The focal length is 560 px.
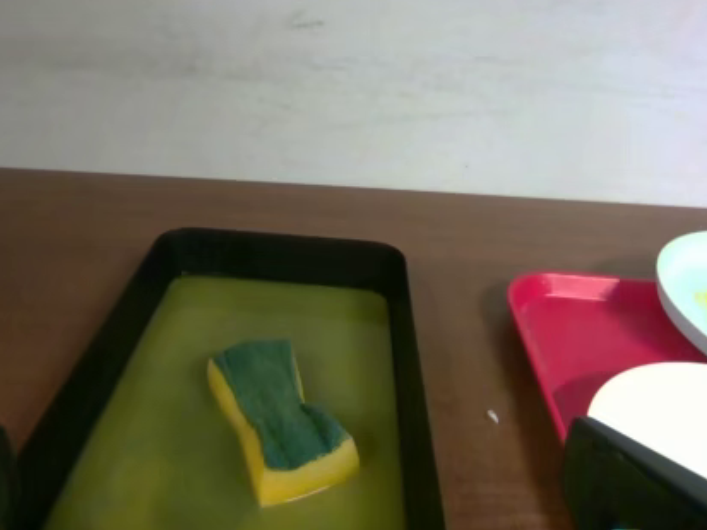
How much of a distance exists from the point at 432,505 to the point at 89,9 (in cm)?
55.8

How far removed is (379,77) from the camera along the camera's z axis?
57.8 centimetres

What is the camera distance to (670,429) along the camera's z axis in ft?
1.135

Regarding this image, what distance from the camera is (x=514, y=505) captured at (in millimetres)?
295

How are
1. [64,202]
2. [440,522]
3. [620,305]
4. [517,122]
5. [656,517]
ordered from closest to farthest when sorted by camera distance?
1. [656,517]
2. [440,522]
3. [620,305]
4. [64,202]
5. [517,122]

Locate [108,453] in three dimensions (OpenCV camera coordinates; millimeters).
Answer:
(-131, 101, 285)

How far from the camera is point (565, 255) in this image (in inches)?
21.07

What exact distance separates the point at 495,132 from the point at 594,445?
1.835 feet

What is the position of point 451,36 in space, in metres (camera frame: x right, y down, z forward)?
(0.095, -0.227, 0.559)

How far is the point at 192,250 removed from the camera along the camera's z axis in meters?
0.436

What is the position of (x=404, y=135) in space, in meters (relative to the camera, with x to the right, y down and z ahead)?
(0.054, -0.141, 0.611)

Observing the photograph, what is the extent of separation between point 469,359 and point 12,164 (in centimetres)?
56.7

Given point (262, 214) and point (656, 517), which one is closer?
point (656, 517)

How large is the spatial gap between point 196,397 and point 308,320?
107mm

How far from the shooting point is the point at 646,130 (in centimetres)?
61.3

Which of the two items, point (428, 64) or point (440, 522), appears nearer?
point (440, 522)

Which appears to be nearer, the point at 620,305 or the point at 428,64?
the point at 620,305

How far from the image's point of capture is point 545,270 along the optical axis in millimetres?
506

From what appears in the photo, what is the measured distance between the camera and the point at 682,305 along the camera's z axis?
16.55 inches

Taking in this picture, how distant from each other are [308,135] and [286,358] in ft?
1.124

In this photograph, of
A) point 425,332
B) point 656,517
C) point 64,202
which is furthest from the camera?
point 64,202

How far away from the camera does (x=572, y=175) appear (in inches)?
25.09

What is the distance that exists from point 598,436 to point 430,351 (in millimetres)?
307
